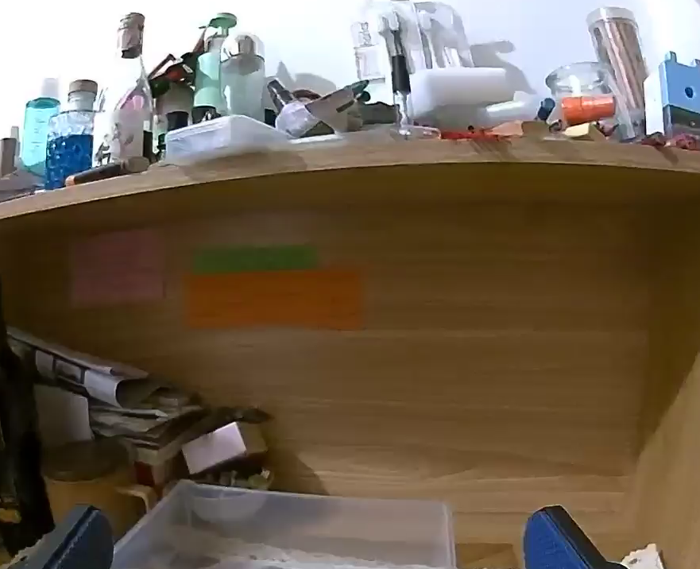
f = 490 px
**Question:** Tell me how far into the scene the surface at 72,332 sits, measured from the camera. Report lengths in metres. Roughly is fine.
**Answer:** 0.58 metres.

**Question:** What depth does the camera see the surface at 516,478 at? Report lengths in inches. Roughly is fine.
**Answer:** 19 inches.

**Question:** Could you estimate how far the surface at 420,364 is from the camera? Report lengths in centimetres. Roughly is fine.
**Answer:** 51 centimetres.

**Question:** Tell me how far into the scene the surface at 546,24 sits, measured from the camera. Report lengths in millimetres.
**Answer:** 482 millimetres.

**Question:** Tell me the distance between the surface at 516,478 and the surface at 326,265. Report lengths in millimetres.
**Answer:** 311 millimetres.

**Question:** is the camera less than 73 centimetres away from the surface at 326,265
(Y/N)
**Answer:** Y.

